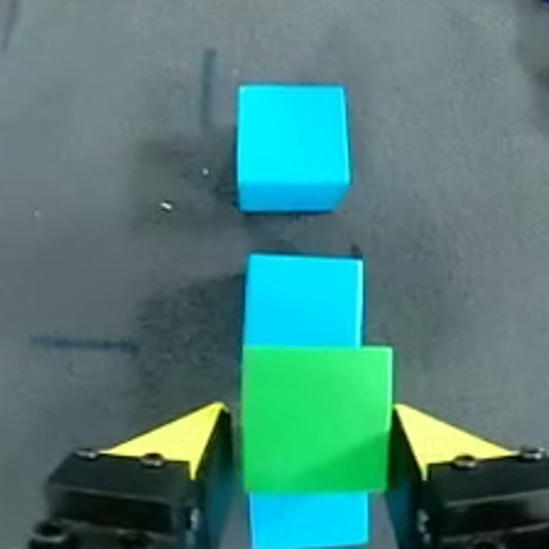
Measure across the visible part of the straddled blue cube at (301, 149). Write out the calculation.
Actual size ≈ 3.0 cm
Endpoints: (238, 149), (349, 149)
Size in pixels = 349 − 238 = 111 px
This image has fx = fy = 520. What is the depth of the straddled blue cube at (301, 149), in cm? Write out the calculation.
Depth = focal length × actual size / size in pixels = 520 × 3.0 / 111 = 14.1 cm
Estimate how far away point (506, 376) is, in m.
0.158
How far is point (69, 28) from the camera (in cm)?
17.4
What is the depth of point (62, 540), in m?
0.060
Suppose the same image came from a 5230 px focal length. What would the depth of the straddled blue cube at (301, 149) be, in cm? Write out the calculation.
Depth = focal length × actual size / size in pixels = 5230 × 3.0 / 111 = 141.4 cm
